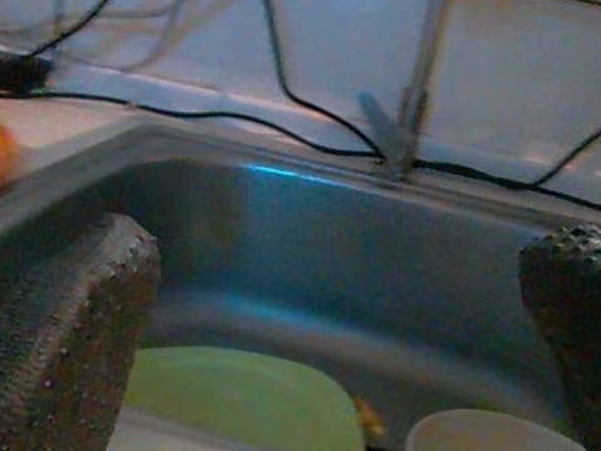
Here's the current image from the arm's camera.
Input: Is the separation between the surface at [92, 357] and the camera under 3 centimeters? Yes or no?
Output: No.
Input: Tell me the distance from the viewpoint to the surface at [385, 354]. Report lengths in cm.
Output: Maybe 56.8 centimeters.
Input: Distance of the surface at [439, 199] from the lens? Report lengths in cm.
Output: The depth is 54.2 centimeters.
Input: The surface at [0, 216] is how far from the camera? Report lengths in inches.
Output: 13.6 inches from the camera.
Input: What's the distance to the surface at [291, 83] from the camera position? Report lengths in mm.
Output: Roughly 591 millimeters from the viewpoint.
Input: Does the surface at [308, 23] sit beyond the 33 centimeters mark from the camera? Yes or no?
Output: Yes.
